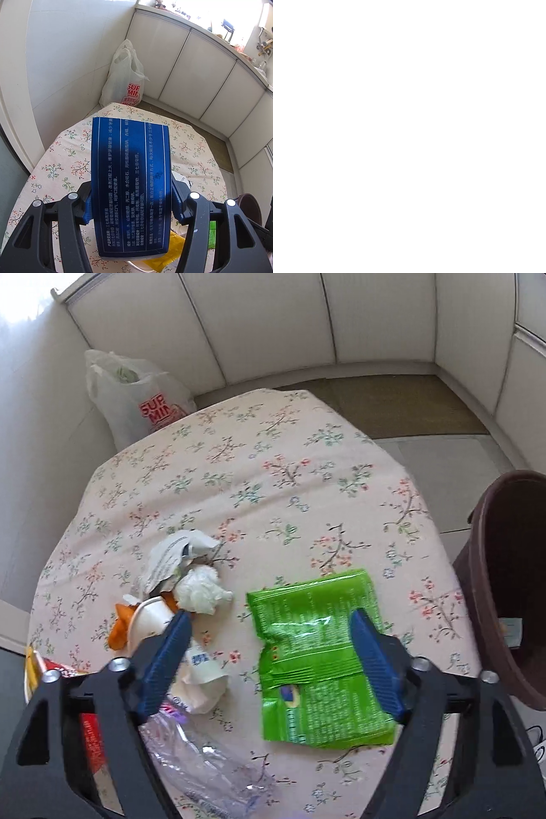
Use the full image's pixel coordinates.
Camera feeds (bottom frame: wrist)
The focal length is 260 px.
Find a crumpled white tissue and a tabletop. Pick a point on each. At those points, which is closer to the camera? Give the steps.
Crumpled white tissue: pixel (201, 592), depth ~ 20.7 cm
Tabletop: pixel (281, 470), depth ~ 28.8 cm
Compare the depths: 20.7 < 28.8
Closer to the camera: crumpled white tissue
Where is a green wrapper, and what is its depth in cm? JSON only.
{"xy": [314, 659], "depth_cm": 17.8}
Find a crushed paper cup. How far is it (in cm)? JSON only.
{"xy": [154, 622], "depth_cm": 17.4}
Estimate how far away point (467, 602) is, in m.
0.183
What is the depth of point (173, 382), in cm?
68.5
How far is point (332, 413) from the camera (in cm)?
32.8
